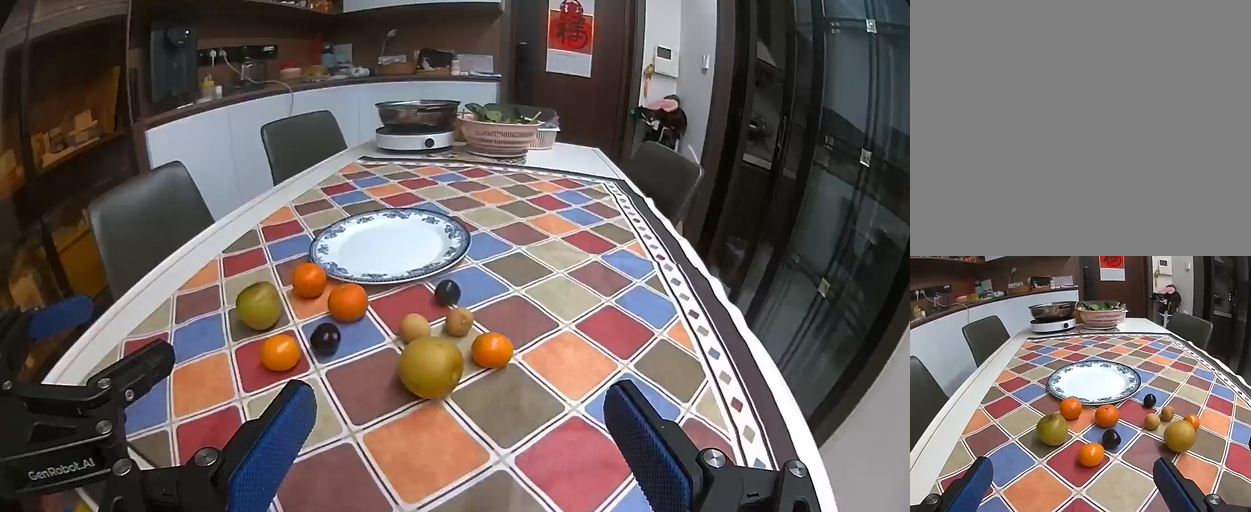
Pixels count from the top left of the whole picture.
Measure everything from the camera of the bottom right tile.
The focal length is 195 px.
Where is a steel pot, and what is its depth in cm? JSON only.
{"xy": [1053, 316], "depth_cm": 91.1}
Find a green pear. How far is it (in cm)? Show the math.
Position in the image: (1052, 429)
Edges: (1036, 433), (1068, 427)
Size in the image = sqrt((1068 - 1036)^2 + (433 - 427)^2) = 33 px
True size ≈ 4.7 cm
Depth = focal length * true size / size in the image = 195 * 4.7 / 33 = 27.8 cm
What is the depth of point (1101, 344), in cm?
72.7
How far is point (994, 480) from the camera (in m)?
0.243
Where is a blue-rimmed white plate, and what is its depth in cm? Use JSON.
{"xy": [1094, 383], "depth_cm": 45.3}
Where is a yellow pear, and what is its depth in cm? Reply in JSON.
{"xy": [1179, 435], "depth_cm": 23.9}
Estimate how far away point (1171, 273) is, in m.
1.843
